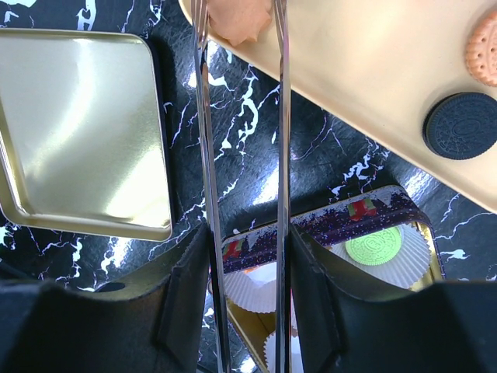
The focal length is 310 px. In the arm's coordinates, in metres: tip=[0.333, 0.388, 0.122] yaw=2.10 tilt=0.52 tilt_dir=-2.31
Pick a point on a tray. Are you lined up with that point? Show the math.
Tray: pixel (83, 170)
Spot straight below the gripper: (271, 165)
Gap right in the picture ≈ -0.174 m
Gap up in the picture ≈ -0.012 m
Picture right, in the arm's axes = (cos(yaw), sin(yaw)) = (cos(2.10), sin(2.10)) = (-0.505, 0.863)
Picture up, in the arm's axes = (-sin(yaw), cos(yaw)) = (-0.863, -0.505)
Move = gap right · picture right + gap up · picture up = -0.174 · (-0.505, 0.863) + (-0.012) · (-0.863, -0.505) = (0.098, -0.144) m
Target = tip + move = (0.333, 0.388) + (0.098, -0.144) = (0.431, 0.244) m
Length of the move = √(0.098² + (-0.144)²) = 0.174 m
Lined up (within 0.02 m)? 0.174 ≥ 0.02, so no
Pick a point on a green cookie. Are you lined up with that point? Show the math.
Green cookie: pixel (375, 249)
Spot straight below the gripper: (271, 165)
Gap right in the picture ≈ 0.089 m
Gap up in the picture ≈ -0.065 m
Picture right, in the arm's axes = (cos(yaw), sin(yaw)) = (cos(2.10), sin(2.10)) = (-0.505, 0.863)
Picture up, in the arm's axes = (-sin(yaw), cos(yaw)) = (-0.863, -0.505)
Move = gap right · picture right + gap up · picture up = 0.089 · (-0.505, 0.863) + (-0.065) · (-0.863, -0.505) = (0.011, 0.110) m
Target = tip + move = (0.333, 0.388) + (0.011, 0.110) = (0.344, 0.498) m
Length of the move = √(0.011² + 0.110²) = 0.111 m
Lined up (within 0.02 m)? 0.111 ≥ 0.02, so no
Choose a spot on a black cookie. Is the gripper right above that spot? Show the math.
Black cookie: pixel (460, 130)
Spot straight below the gripper: (271, 165)
Gap right in the picture ≈ 0.130 m
Gap up in the picture ≈ 0.035 m
Picture right, in the arm's axes = (cos(yaw), sin(yaw)) = (cos(2.10), sin(2.10)) = (-0.505, 0.863)
Picture up, in the arm's axes = (-sin(yaw), cos(yaw)) = (-0.863, -0.505)
Move = gap right · picture right + gap up · picture up = 0.130 · (-0.505, 0.863) + 0.035 · (-0.863, -0.505) = (-0.096, 0.095) m
Target = tip + move = (0.333, 0.388) + (-0.096, 0.095) = (0.237, 0.483) m
Length of the move = √((-0.096)² + 0.095²) = 0.135 m
Lined up (within 0.02 m)? 0.135 ≥ 0.02, so no
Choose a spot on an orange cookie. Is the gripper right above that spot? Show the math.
Orange cookie: pixel (482, 46)
Spot straight below the gripper: (271, 165)
Gap right in the picture ≈ 0.130 m
Gap up in the picture ≈ 0.086 m
Picture right, in the arm's axes = (cos(yaw), sin(yaw)) = (cos(2.10), sin(2.10)) = (-0.505, 0.863)
Picture up, in the arm's axes = (-sin(yaw), cos(yaw)) = (-0.863, -0.505)
Move = gap right · picture right + gap up · picture up = 0.130 · (-0.505, 0.863) + 0.086 · (-0.863, -0.505) = (-0.140, 0.069) m
Target = tip + move = (0.333, 0.388) + (-0.140, 0.069) = (0.193, 0.457) m
Length of the move = √((-0.140)² + 0.069²) = 0.156 m
Lined up (within 0.02 m)? 0.156 ≥ 0.02, so no
